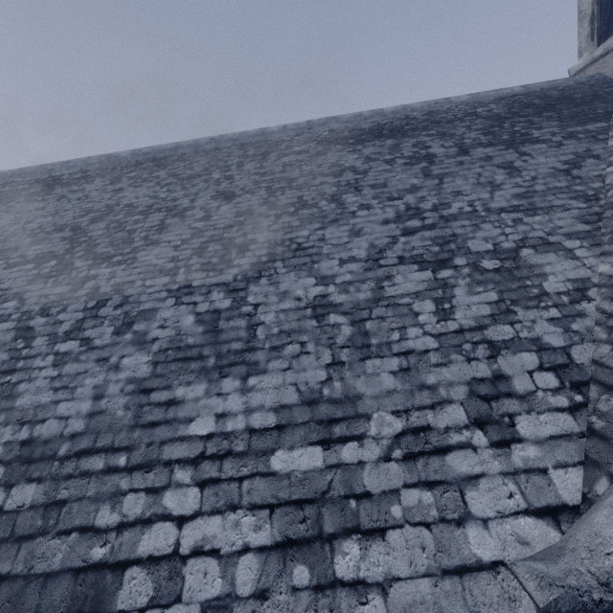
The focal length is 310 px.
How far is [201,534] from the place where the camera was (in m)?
2.87

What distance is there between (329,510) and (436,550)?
94cm

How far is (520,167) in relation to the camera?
568cm

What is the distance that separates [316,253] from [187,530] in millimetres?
3811

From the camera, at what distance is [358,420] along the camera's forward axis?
3.33 m

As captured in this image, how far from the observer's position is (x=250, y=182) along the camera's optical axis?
21.4 ft

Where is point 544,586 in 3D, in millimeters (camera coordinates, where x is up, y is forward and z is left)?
(-1957, 2141, -1662)

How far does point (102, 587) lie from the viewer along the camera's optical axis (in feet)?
8.91

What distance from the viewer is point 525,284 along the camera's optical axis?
413 cm

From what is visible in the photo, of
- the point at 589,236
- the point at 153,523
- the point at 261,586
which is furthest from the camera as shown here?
the point at 589,236

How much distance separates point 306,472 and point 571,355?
3.25 metres

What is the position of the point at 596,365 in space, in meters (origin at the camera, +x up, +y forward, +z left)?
(-0.65, 3.37, -3.18)

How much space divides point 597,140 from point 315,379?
721 centimetres

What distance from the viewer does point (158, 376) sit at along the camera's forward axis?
154 inches

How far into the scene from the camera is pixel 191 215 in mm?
6008

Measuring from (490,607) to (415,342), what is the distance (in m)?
2.37

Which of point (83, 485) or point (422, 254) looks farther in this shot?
point (422, 254)

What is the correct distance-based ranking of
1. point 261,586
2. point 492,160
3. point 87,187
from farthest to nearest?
point 87,187
point 492,160
point 261,586

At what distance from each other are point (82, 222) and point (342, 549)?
7311 mm

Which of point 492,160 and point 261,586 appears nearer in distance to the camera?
point 261,586

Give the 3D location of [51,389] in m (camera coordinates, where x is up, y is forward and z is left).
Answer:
(-1.07, 3.96, 3.30)

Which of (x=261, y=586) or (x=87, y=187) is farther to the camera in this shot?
(x=87, y=187)

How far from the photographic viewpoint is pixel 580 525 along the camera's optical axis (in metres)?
2.46
